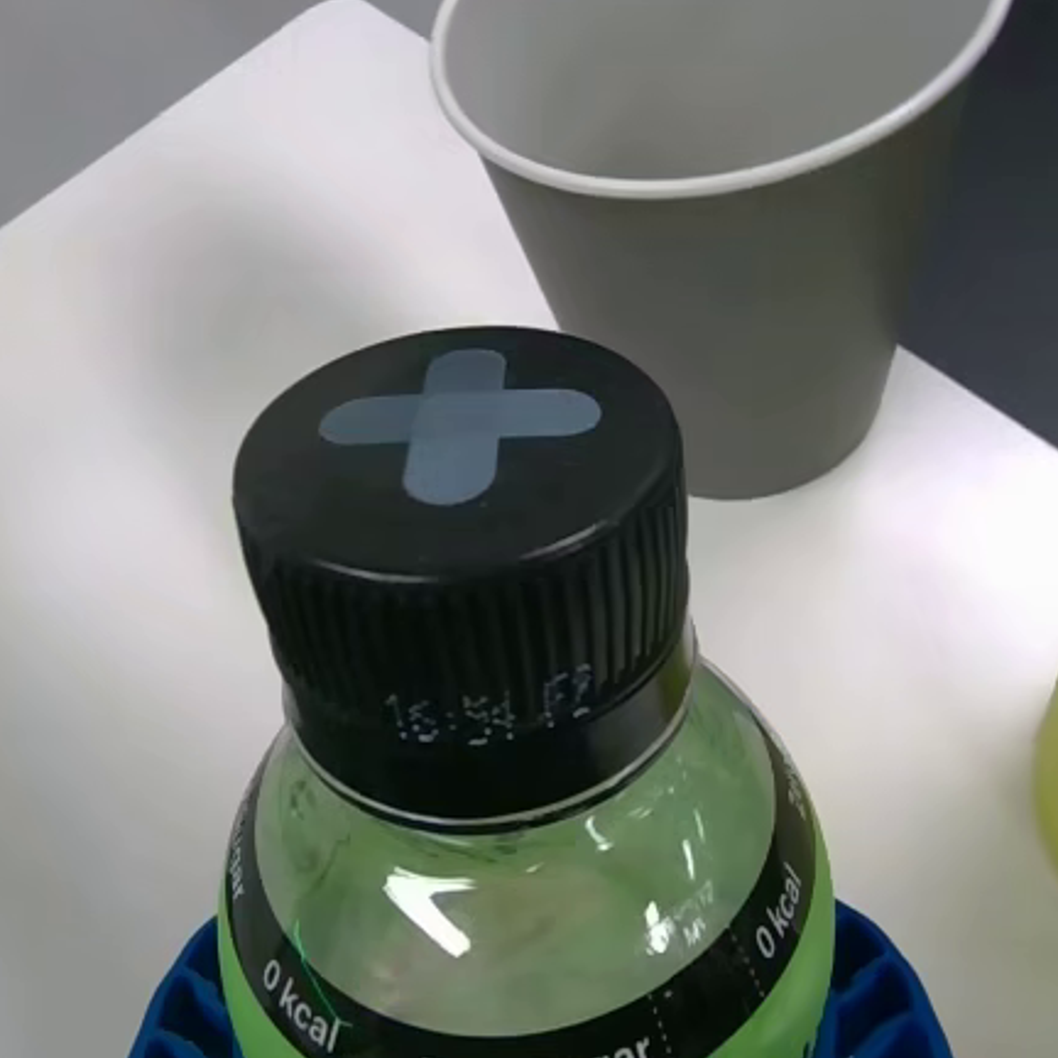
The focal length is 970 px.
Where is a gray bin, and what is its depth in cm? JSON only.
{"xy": [728, 216], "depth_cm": 31.1}
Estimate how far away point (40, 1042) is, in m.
0.457
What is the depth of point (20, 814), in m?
0.520
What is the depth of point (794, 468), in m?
0.486
